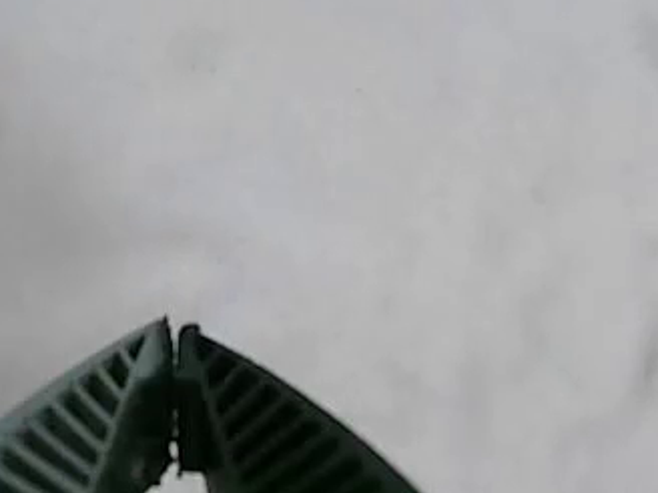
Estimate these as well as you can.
Order the counter at (388, 13) and the point at (338, 487) by distance to the camera: which is closest?
point at (338, 487)

What depth would a depth sensor at the camera report for the point at (426, 365) (cm)? A rough figure will do.
16

Could you work out the distance between the point at (65, 399) and the counter at (388, 13) (cm)? A rough figure will do.
9

20 cm: is the point at (372, 105) farther than that from the camera? Reply YES or NO.
NO.

Which sits further from the lens, the point at (145, 307) or the point at (65, 399)?
point at (145, 307)

I'm wondering how far the point at (145, 307) is from the point at (338, 487). (Unit: cm) A rough figure will do.
6

